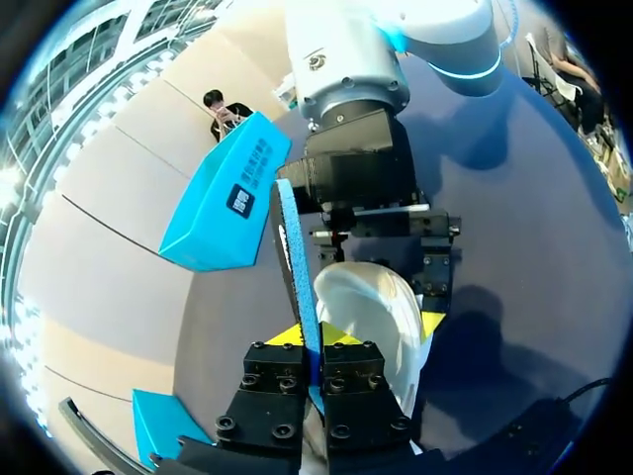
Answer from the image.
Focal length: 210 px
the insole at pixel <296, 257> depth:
8.8 centimetres
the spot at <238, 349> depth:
31.4 centimetres
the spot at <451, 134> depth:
24.2 centimetres
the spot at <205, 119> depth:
170.8 centimetres
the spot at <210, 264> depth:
43.9 centimetres
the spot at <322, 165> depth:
9.3 centimetres
